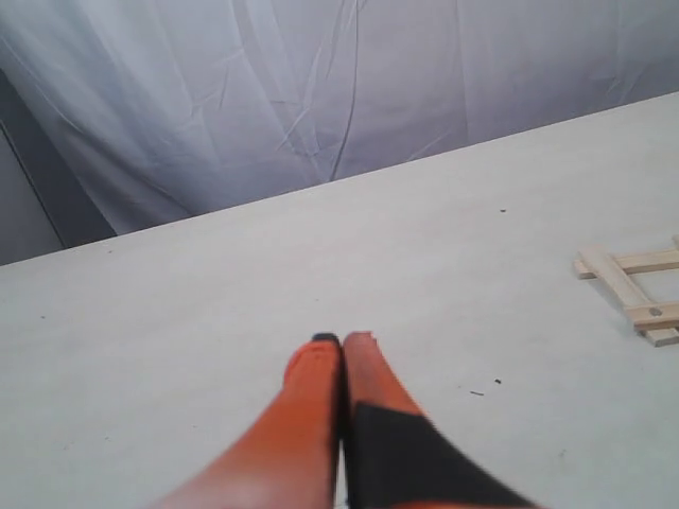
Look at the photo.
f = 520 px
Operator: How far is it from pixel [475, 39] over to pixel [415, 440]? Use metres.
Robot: Roughly 0.749m in a straight line.
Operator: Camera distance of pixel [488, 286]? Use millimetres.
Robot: Close to 439mm.
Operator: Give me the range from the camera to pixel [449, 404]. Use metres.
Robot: The depth is 0.337m.
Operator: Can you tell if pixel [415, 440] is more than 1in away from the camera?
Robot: yes
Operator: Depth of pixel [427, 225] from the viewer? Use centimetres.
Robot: Around 55.2cm.
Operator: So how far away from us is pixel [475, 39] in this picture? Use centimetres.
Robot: About 73.7cm from the camera.
